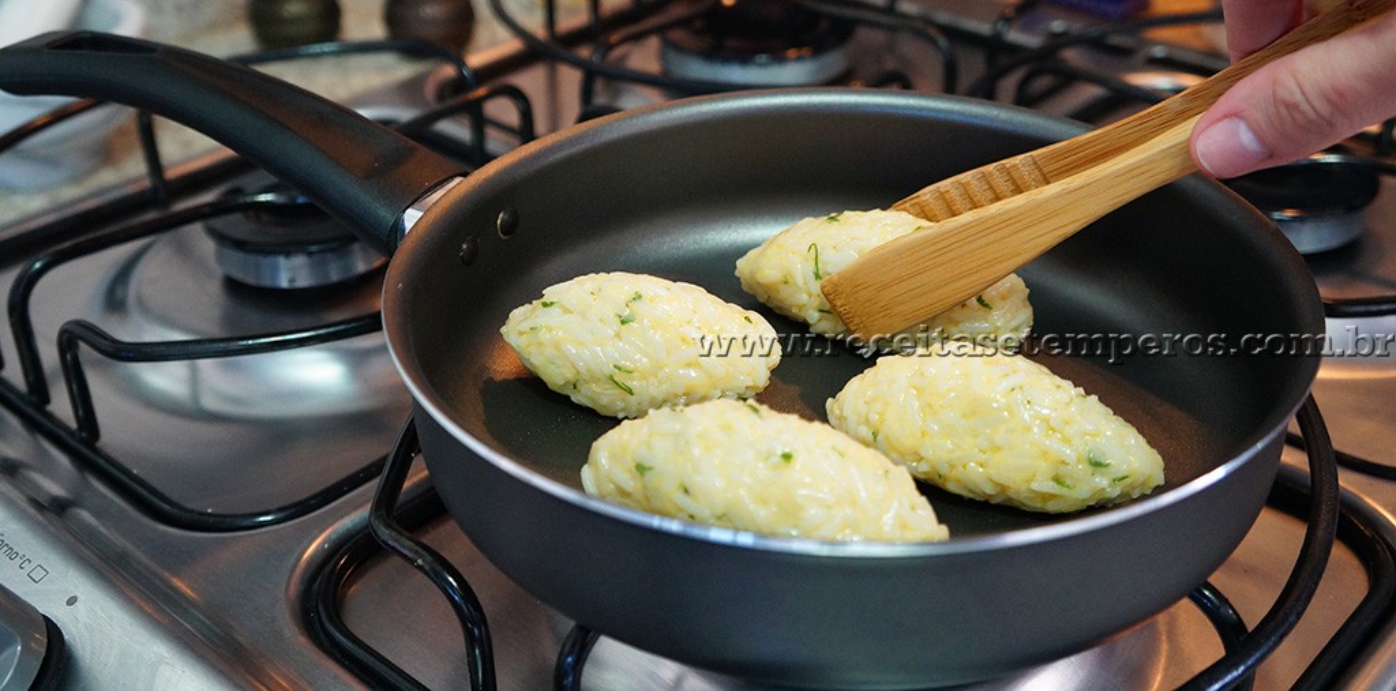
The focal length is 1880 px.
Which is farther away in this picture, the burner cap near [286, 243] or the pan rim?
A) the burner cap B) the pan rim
A
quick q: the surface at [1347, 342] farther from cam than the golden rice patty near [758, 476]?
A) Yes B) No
A
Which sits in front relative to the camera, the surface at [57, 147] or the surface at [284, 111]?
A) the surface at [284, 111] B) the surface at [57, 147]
A
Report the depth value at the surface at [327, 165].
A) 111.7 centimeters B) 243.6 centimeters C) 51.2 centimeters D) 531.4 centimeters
C
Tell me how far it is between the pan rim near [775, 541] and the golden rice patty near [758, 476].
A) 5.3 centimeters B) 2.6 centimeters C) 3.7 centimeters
A
